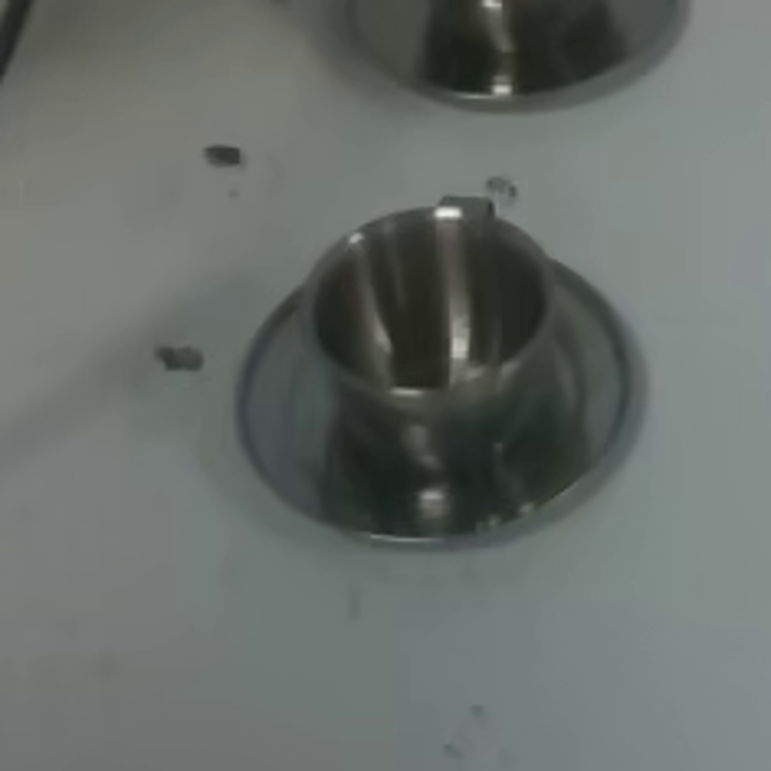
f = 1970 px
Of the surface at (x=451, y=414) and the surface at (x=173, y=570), the surface at (x=173, y=570) is lower.
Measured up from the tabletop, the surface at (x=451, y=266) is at 0.033 m.
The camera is 0.361 m above the tabletop.
